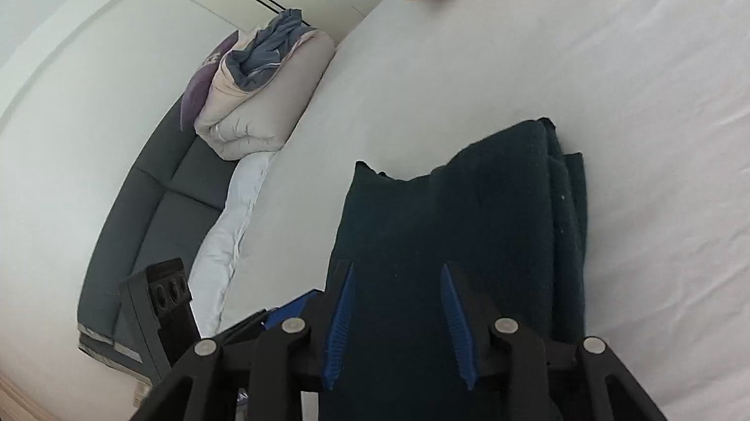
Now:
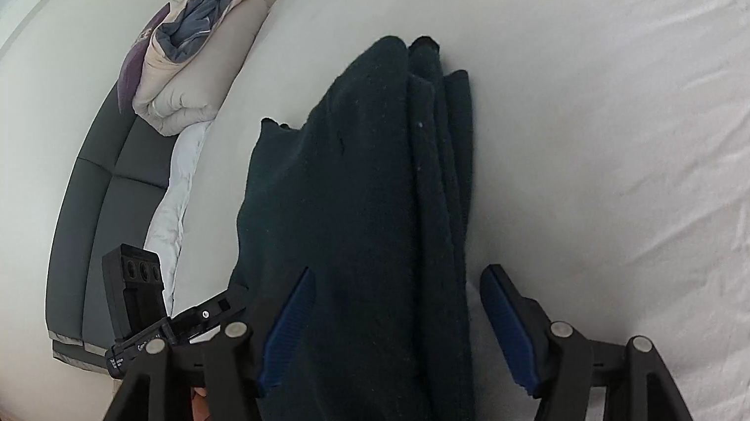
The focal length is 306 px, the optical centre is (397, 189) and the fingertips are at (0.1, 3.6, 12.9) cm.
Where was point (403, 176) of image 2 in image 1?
[548, 237]
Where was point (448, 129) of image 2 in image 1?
[568, 203]
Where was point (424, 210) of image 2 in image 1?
[563, 266]
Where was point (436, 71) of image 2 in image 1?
[559, 151]
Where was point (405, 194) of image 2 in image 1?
[549, 251]
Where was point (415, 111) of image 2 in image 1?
[557, 186]
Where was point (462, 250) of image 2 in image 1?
[584, 299]
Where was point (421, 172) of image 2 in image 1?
[563, 235]
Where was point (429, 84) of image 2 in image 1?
[562, 164]
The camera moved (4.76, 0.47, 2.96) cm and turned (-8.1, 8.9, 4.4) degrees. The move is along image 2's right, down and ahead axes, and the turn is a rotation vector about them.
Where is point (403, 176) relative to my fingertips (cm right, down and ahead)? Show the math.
Same point in image 1: (548, 237)
Lens distortion: too large to triangulate
Depth by eye ≈ 12.1 cm
Right of the camera = (x - centre x) · depth / focal length = (403 - 397) · 12.1 / 306 = 0.2 cm
Down from the camera = (y - centre y) · depth / focal length = (176 - 189) · 12.1 / 306 = -0.5 cm
From the fingertips = (right, down, depth) - fingertips = (0.2, -0.5, 12.1) - (0.1, 3.6, 12.9) = (0.1, -4.1, -0.8) cm
Would the fingertips close on that exact spot? no
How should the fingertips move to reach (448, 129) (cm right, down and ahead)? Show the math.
Same point in image 1: (568, 203)
Lens distortion: too large to triangulate
Depth by eye ≈ 13.3 cm
Right of the camera = (x - centre x) · depth / focal length = (448 - 397) · 13.3 / 306 = 2.2 cm
Down from the camera = (y - centre y) · depth / focal length = (129 - 189) · 13.3 / 306 = -2.6 cm
From the fingertips = (right, down, depth) - fingertips = (2.2, -2.6, 13.3) - (0.1, 3.6, 12.9) = (2.1, -6.2, 0.4) cm
Would the fingertips close on that exact spot? no
